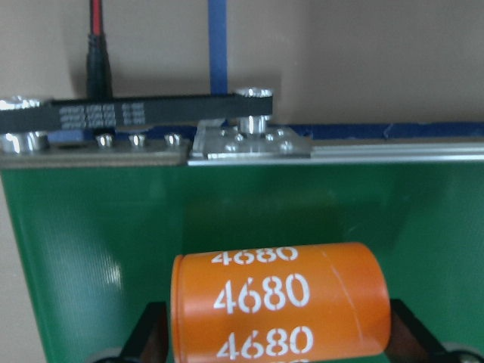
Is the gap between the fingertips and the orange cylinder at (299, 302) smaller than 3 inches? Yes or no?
Yes.

